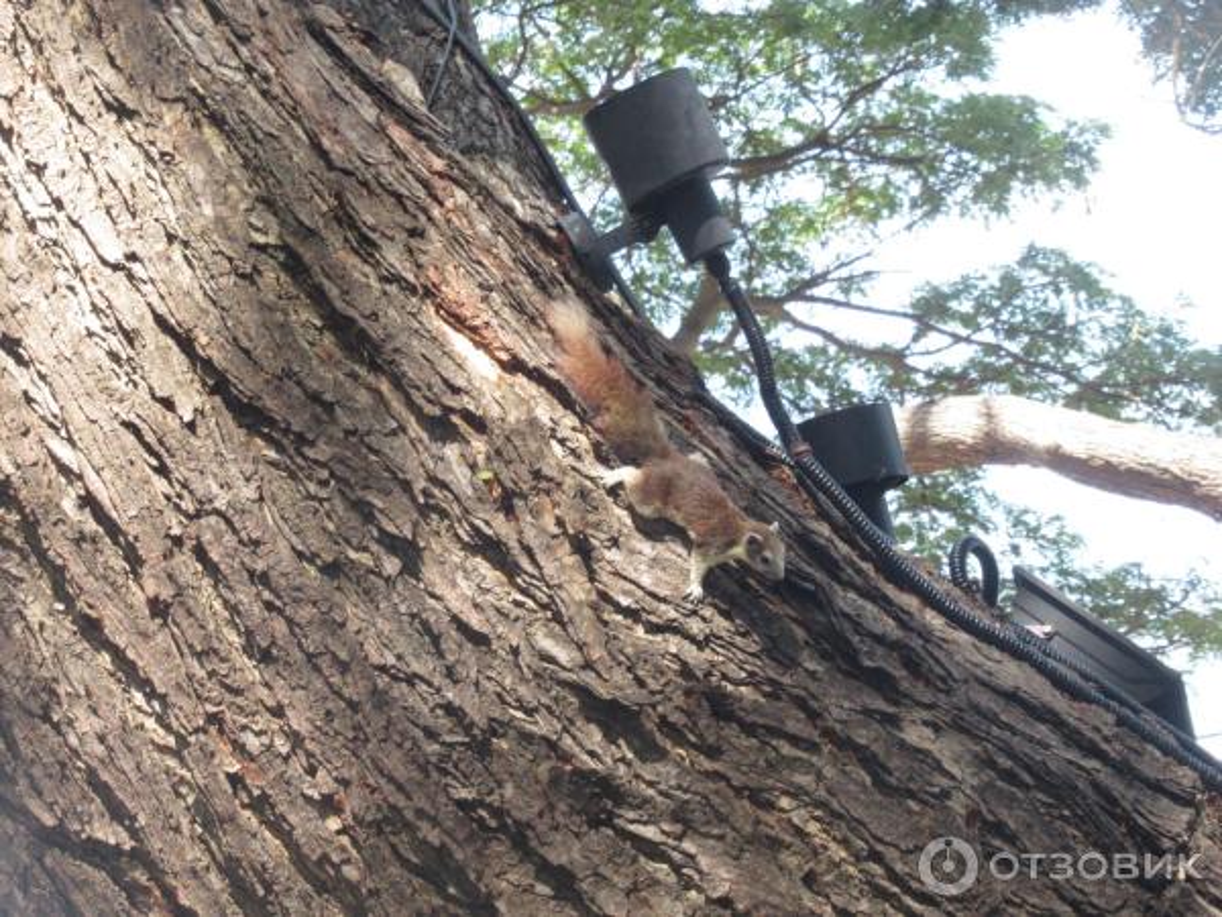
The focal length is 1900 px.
Distance of the lamp housing @ (656, 172) from the lens? Roughly is fine. Answer: 2.2m
Would you say the squirrel sits under 1m away from the camera? Return a boolean. Answer: False
Depth of the spot at pixel (897, 695) from the viewer? Roughly is fine. Answer: 1.9m
Tell me the distance between the camera and the spot at pixel (137, 606). Roughly is fine. Answer: 1.8m
How far is the squirrel @ (660, 461) away from the lamp housing @ (656, 172)? Roughly is fine. Answer: 0.4m
Please tell me the depth of the spot at pixel (455, 541) as seen from the camera. Roughly is fine. Answer: 1.8m
Please give distance of the spot at pixel (455, 541) from the spot at pixel (137, 606). Roughly is fine. Answer: 0.3m
